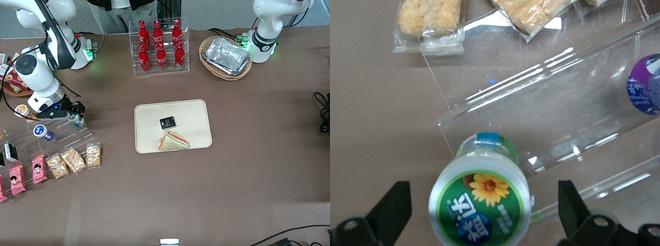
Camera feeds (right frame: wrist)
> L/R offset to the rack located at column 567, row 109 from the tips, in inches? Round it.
Right: 3 in.
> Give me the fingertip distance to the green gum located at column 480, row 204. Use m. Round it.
Approx. 0.02 m.
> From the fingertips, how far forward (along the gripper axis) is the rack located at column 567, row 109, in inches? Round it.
Approx. 6 in.
